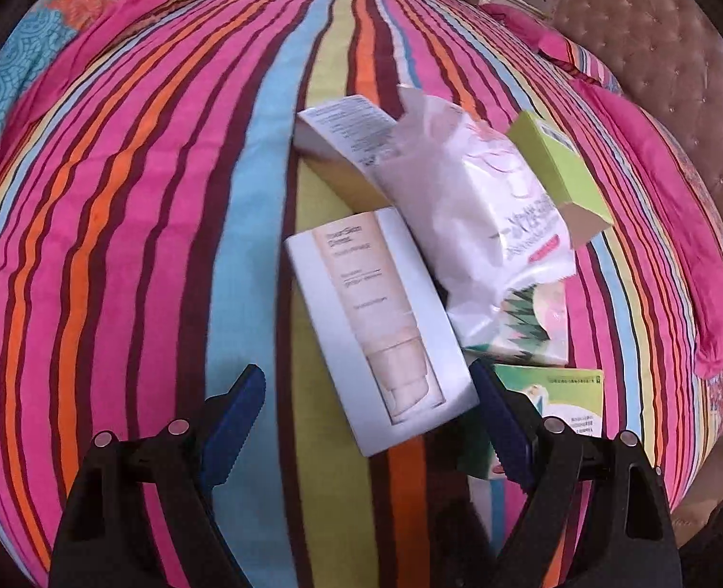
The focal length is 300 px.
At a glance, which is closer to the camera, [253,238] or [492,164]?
[492,164]

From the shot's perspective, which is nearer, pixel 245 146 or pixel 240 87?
pixel 245 146

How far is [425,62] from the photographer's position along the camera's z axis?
0.811 ft

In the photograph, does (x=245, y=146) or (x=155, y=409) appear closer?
(x=155, y=409)

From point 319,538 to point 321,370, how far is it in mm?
77

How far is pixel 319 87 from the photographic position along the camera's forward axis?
188mm

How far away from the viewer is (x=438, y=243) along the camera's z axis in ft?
0.33

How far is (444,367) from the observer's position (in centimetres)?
9.8

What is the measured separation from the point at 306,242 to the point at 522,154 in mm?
142

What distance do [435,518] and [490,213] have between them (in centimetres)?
13.3

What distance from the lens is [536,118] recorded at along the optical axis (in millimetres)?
144

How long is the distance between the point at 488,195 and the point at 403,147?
1.60 inches

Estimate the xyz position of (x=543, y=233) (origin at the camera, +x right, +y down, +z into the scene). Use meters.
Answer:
(0.072, -0.024, 0.099)

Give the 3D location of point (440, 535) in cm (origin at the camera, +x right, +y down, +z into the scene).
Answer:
(3.7, 11.5, 10.1)

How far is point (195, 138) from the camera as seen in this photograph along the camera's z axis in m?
0.15

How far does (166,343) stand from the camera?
10.9 cm

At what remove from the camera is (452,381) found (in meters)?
0.10

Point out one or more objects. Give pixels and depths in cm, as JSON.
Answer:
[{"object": "white skincare box", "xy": [375, 326], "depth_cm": 9.9}, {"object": "lime box", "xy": [557, 173], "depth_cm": 12.2}, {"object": "tissue pack", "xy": [538, 326], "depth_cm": 12.4}, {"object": "white plastic bag", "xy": [481, 211], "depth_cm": 8.9}, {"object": "striped bedspread", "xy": [127, 221], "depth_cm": 12.2}]
